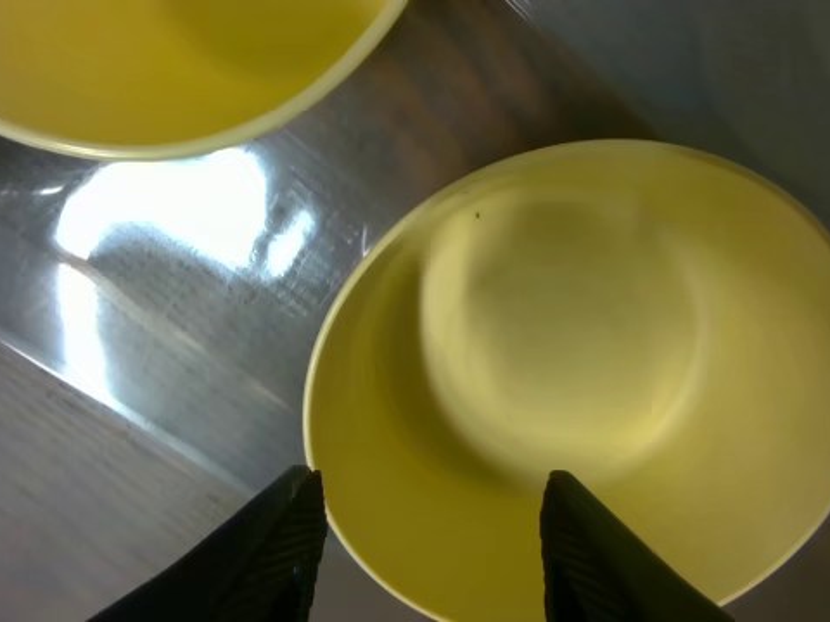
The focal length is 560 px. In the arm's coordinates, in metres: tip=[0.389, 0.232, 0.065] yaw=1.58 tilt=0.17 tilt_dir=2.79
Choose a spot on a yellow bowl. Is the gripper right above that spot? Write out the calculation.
Yellow bowl: pixel (597, 322)
Spot straight below the gripper: (412, 361)
Gap right in the picture ≈ 0.054 m
Gap up in the picture ≈ 0.012 m
Picture right, in the arm's axes = (cos(yaw), sin(yaw)) = (cos(1.58), sin(1.58)) = (-0.009, 1.000)
Picture up, in the arm's axes = (-sin(yaw), cos(yaw)) = (-1.000, -0.009)
Move = gap right × picture right + gap up × picture up = 0.054 × (-0.009, 1.000) + 0.012 × (-1.000, -0.009) = (-0.012, 0.054) m
Target = tip + move = (0.389, 0.232) + (-0.012, 0.054) = (0.377, 0.286) m
Distance to move = √((-0.012)² + 0.054²) = 0.055 m
Lined up (within 0.02 m)? 0.055 ≥ 0.02, so no
